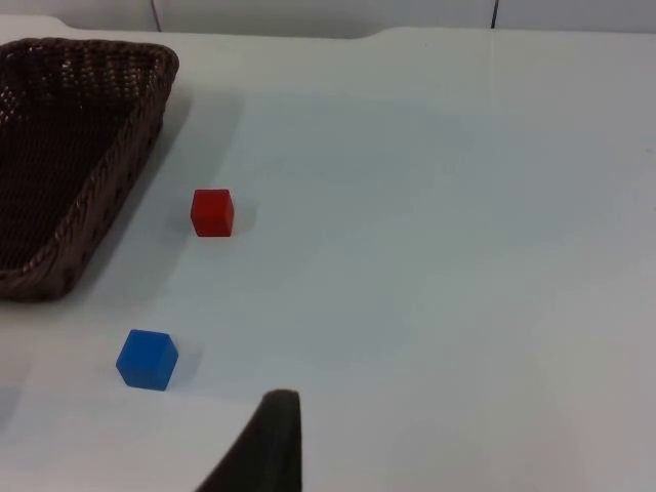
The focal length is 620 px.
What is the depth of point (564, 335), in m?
0.46
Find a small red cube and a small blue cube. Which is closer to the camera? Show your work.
Small red cube: at (211, 211), depth ≈ 51.5 cm
Small blue cube: at (148, 359), depth ≈ 42.4 cm
Comparison: 42.4 < 51.5
Closer to the camera: small blue cube
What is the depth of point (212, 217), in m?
0.52
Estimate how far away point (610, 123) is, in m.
0.61
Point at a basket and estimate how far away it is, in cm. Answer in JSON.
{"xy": [71, 155], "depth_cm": 59.4}
